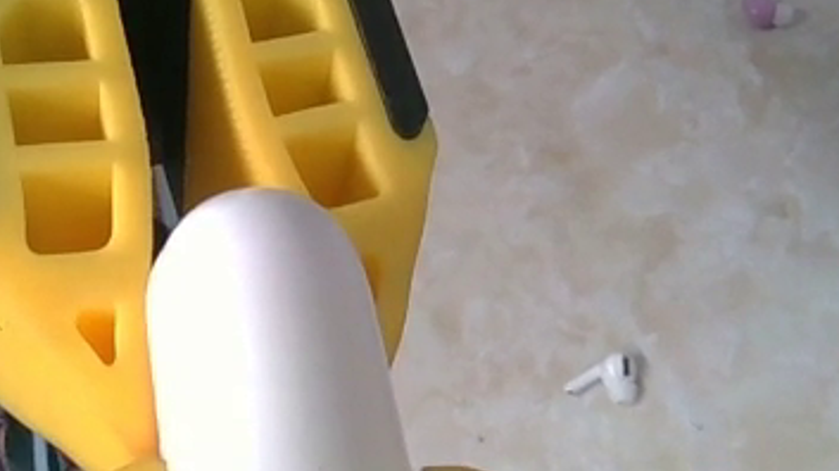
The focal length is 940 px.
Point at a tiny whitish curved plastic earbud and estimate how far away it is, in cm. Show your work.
Position in the image: (619, 372)
Endpoints: (576, 378), (638, 378)
Span in pixels = 638 − 576 = 62 px
Real span ≈ 2.7 cm
Depth = focal length × real span ÷ span in pixels = 940 × 2.7 ÷ 62 = 40.9 cm
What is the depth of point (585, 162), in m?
0.493
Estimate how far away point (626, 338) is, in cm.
42.7
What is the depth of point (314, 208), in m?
0.098
